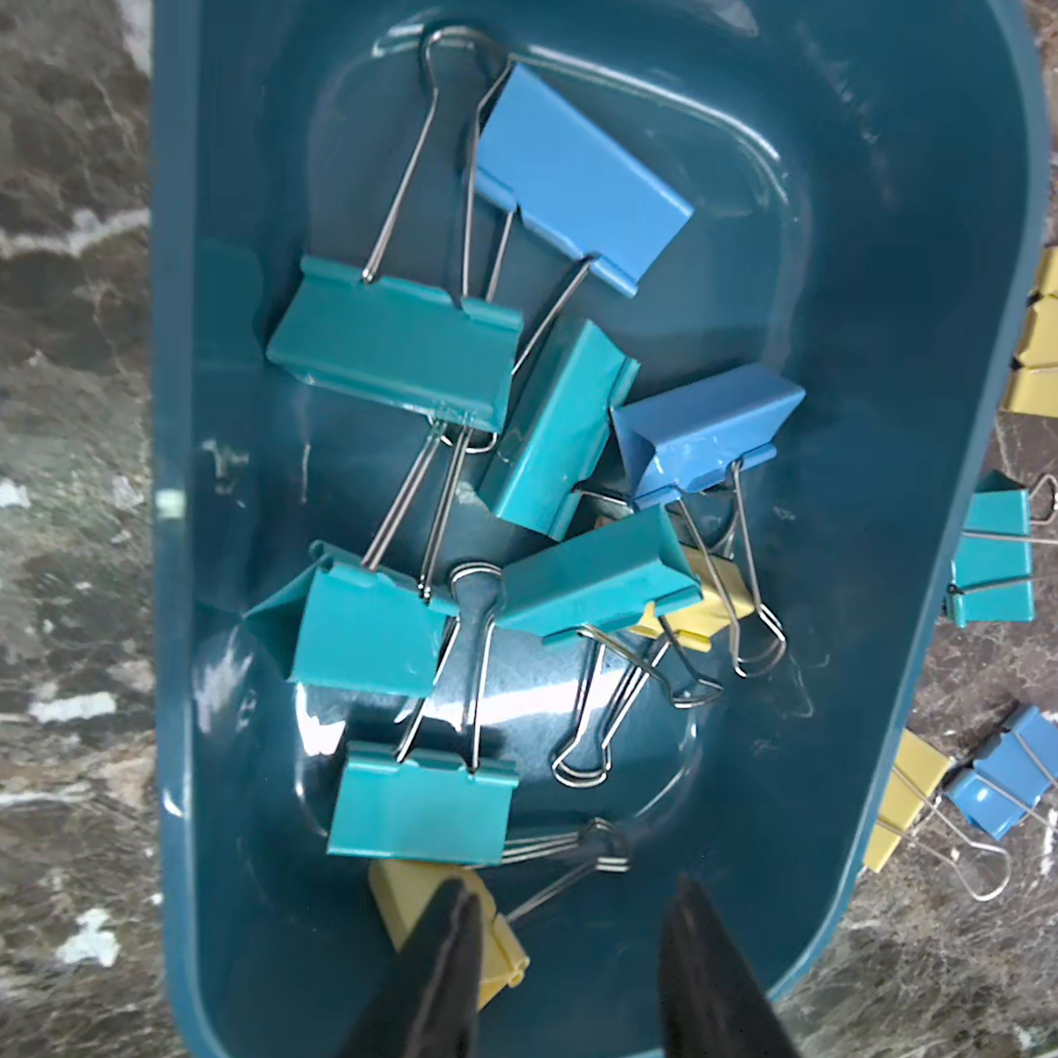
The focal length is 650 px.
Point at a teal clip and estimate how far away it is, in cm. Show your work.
Location: (595, 580)
Edges: (499, 619), (682, 552)
Size in the image = √((682 - 499)² + (619 - 552)²) = 195 px
Physical size ≈ 5.1 cm
Distance from the camera = focal length · physical size / size in the image = 650 · 5.1 / 195 = 17.0 cm
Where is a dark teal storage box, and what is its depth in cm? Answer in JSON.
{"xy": [828, 98], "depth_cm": 15.2}
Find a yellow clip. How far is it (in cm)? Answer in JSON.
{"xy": [407, 883], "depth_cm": 17.7}
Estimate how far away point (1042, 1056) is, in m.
0.379
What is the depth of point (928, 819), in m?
0.286
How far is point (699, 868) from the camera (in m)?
0.214
